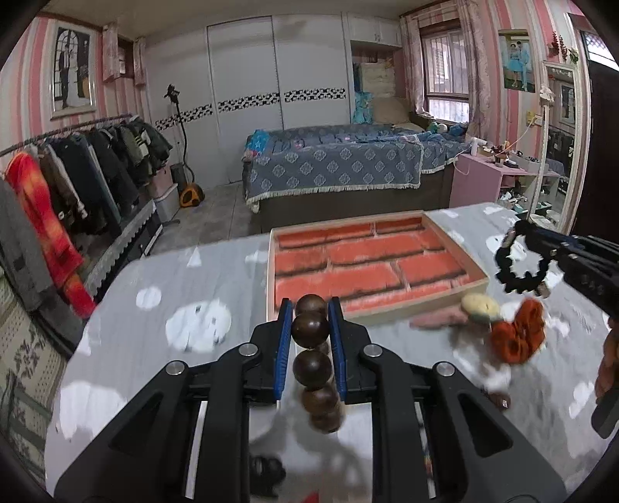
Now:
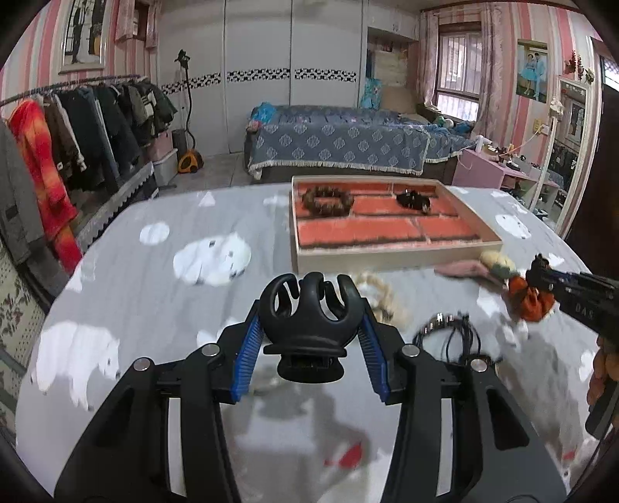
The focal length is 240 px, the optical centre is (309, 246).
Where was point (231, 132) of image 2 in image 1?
[229, 161]
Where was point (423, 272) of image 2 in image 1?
[397, 327]
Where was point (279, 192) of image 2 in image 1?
[260, 245]
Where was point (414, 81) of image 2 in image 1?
[403, 89]
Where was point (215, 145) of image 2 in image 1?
[214, 176]
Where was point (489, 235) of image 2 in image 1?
[475, 272]
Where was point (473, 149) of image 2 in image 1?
[468, 153]
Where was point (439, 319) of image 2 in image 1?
hidden
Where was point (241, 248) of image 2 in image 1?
[223, 315]
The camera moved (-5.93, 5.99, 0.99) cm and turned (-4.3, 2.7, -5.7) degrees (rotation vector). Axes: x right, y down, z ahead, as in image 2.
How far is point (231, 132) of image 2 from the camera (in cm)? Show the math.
Same point in image 1: (229, 161)
Lens distortion: too large to triangulate
Depth ≈ 305.1 cm
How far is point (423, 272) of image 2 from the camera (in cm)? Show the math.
Same point in image 1: (397, 327)
Lens distortion: too large to triangulate
Depth ≈ 29.2 cm
